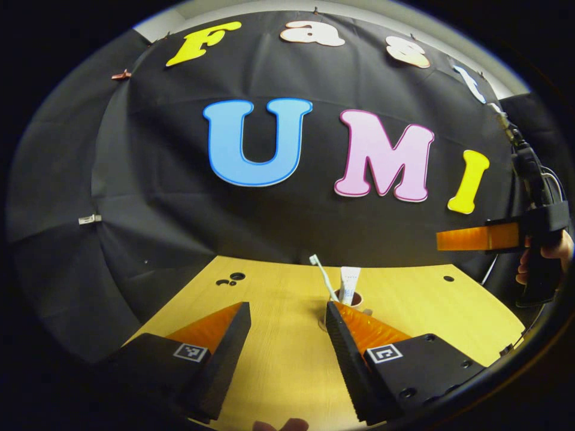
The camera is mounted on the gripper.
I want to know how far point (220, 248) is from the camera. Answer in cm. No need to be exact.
Approximately 73 cm

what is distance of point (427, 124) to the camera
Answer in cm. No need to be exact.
Approximately 47 cm

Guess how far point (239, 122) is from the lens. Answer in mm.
Approximately 511 mm

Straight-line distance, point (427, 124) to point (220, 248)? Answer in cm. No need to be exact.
Approximately 97 cm

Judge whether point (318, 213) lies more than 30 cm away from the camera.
Yes

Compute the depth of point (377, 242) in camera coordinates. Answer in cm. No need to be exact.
Approximately 65 cm

